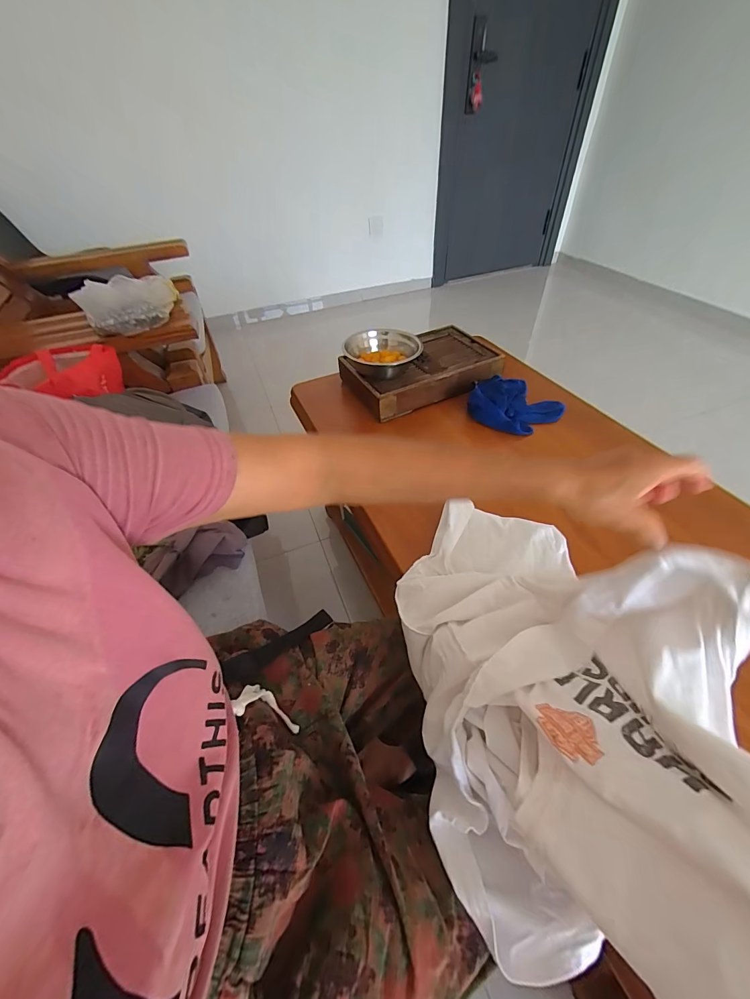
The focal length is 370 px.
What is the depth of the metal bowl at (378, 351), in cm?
84.9
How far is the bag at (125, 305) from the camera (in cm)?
90.9
